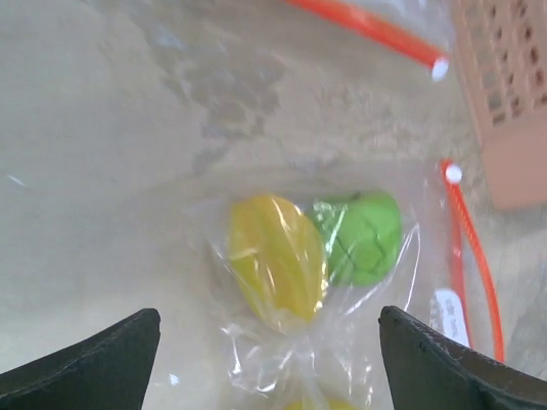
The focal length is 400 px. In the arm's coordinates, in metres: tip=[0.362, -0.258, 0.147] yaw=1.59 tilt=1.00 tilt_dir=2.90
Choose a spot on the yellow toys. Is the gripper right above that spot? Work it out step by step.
Yellow toys: at (275, 256)
Where the gripper would land: (202, 307)
Error right in the image ≈ 0.034 m
Error up in the image ≈ 0.032 m
Image right, in the arm's axes = (cos(yaw), sin(yaw)) = (cos(1.59), sin(1.59)) = (-0.019, 1.000)
Image up, in the arm's axes = (-sin(yaw), cos(yaw)) = (-1.000, -0.019)
Move = error right × image right + error up × image up = 0.034 × (-0.019, 1.000) + 0.032 × (-1.000, -0.019) = (-0.033, 0.033) m
Target = tip + move = (0.362, -0.258) + (-0.033, 0.033) = (0.329, -0.225) m
Length of the move = √((-0.033)² + 0.033²) = 0.047 m
Lined up (within 0.02 m)? 0.047 ≥ 0.02, so no
